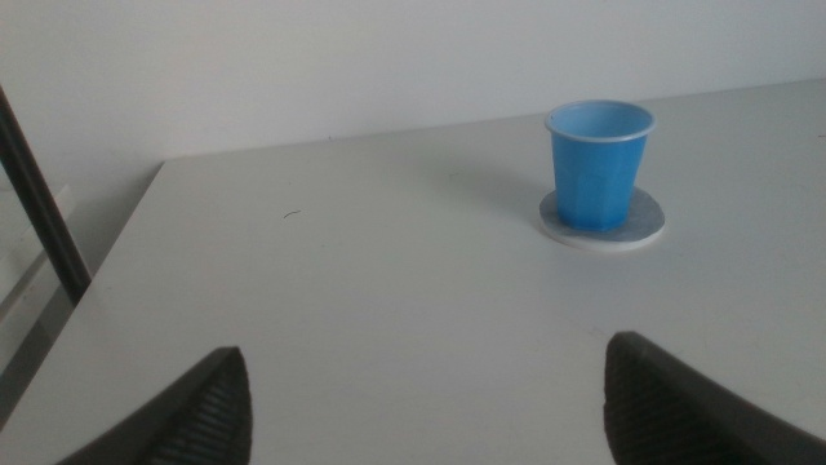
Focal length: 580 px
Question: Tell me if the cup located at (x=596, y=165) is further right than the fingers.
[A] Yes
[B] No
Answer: [A]

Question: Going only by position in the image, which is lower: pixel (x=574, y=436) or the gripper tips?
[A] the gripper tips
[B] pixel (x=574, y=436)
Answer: [B]

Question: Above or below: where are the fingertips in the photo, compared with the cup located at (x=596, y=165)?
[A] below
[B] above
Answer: [A]

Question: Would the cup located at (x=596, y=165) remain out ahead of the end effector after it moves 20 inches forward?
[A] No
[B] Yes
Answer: [A]

